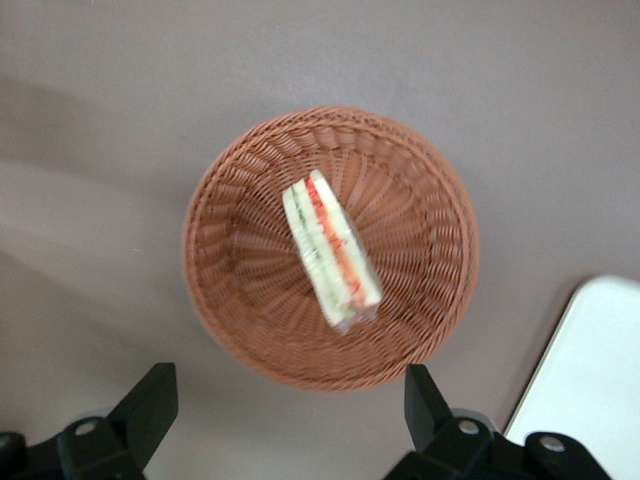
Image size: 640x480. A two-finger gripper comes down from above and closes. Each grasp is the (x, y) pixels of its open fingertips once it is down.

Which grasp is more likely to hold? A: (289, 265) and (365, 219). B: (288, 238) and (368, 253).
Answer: A

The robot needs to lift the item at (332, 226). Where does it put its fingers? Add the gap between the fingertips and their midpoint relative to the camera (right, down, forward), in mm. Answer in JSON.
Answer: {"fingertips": [[293, 265], [364, 226]], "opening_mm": 73, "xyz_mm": [5, 1, 348]}

